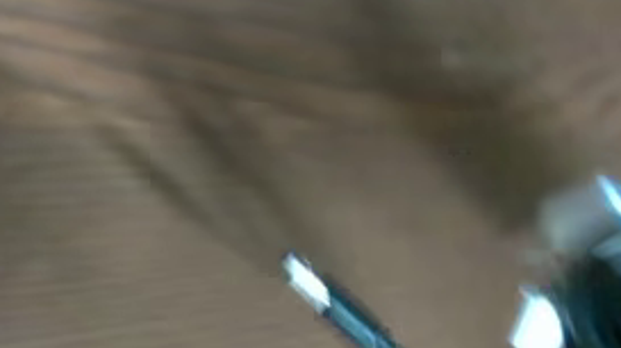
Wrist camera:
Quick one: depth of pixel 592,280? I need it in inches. 11.6 inches
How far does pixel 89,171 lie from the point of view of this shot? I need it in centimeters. 27.4 centimeters
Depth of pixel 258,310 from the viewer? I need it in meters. 0.312 meters
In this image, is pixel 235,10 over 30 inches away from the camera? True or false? False
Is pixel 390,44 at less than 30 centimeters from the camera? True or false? False
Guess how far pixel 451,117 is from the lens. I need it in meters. 0.439 meters
